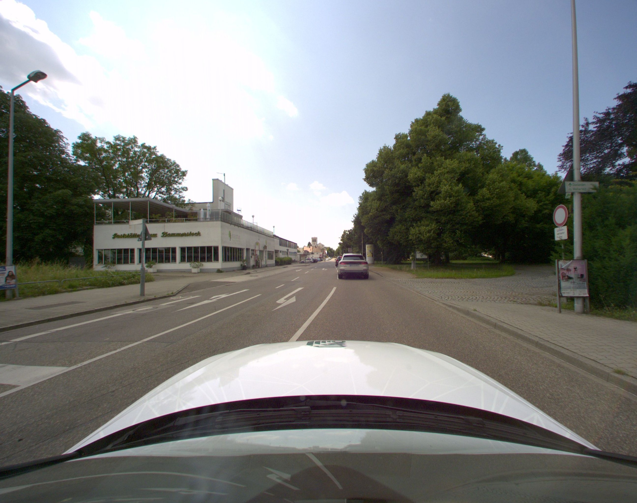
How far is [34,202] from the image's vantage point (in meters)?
21.1

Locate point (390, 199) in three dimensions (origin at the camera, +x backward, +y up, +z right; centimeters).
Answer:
(-2256, 475, 636)

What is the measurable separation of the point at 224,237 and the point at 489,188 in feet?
76.4

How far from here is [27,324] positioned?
625 centimetres

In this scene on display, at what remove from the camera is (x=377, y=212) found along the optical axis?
22.4 meters

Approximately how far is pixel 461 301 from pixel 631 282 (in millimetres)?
3315

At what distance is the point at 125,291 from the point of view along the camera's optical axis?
1126 cm

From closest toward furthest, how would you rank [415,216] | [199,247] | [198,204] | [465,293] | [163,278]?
[465,293], [163,278], [415,216], [199,247], [198,204]

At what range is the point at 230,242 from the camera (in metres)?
24.9

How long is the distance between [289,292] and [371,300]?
147 inches

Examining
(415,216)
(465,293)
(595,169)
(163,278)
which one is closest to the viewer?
(465,293)

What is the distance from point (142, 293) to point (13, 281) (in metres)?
4.41

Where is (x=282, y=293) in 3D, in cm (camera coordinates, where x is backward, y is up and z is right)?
(-977, -175, -167)

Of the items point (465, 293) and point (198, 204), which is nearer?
point (465, 293)

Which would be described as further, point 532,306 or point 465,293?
point 465,293

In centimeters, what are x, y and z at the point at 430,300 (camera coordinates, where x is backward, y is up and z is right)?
(-781, -161, 352)

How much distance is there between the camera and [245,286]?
43.9 ft

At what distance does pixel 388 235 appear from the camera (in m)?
25.8

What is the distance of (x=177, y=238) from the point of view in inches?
911

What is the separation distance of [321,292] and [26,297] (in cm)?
1188

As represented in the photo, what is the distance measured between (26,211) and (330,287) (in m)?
33.5

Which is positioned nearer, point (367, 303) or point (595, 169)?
point (367, 303)

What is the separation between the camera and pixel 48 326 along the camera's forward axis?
19.7ft
